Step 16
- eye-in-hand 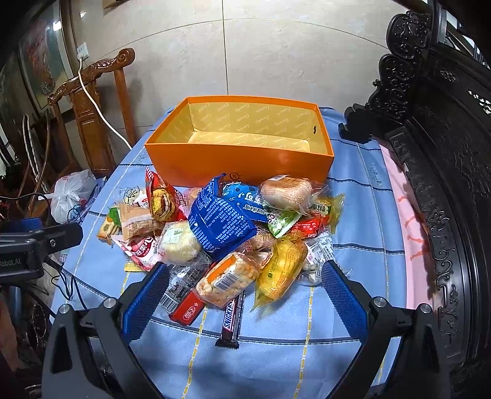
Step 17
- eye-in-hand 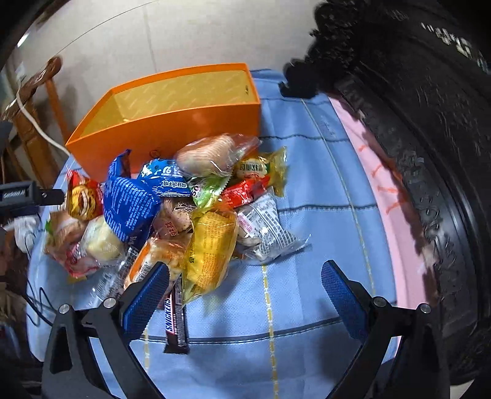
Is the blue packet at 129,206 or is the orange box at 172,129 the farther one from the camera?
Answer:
The orange box, I'd say.
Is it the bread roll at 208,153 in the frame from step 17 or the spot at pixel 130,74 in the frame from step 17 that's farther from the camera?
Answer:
The spot at pixel 130,74 in the frame from step 17, by depth.
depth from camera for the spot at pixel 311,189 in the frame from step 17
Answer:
Maybe 29.1 centimeters.
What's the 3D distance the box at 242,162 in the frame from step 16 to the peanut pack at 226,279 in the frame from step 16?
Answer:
Approximately 18.7 centimeters.
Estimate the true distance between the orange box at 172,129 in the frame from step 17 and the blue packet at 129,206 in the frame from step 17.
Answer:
Around 13.0 centimeters.
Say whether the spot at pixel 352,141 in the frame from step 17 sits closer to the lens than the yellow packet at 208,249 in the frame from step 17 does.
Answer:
No.
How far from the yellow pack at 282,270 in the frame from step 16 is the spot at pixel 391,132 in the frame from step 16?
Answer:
Looks like 54.8 centimeters.
